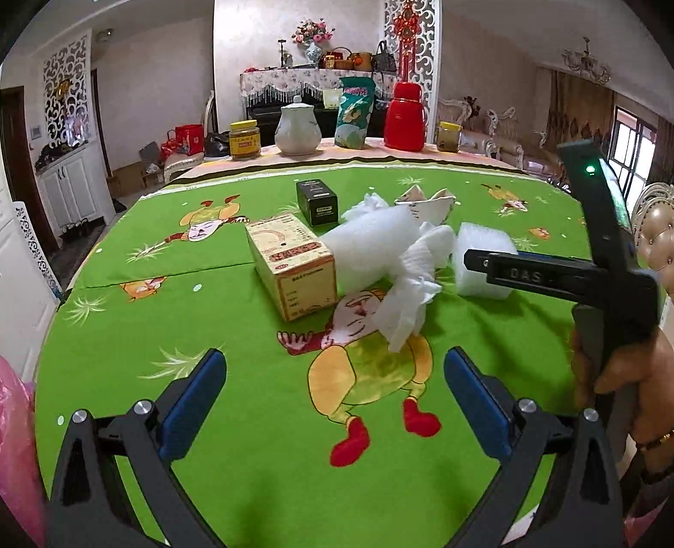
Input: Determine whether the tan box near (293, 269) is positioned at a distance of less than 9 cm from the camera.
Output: no
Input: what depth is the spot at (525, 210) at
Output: approx. 45.0 cm
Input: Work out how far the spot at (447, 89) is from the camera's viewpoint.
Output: approx. 266.0 cm
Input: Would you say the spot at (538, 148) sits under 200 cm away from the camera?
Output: no
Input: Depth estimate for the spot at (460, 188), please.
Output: approx. 51.0 cm
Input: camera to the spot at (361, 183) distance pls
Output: approx. 48.4 cm
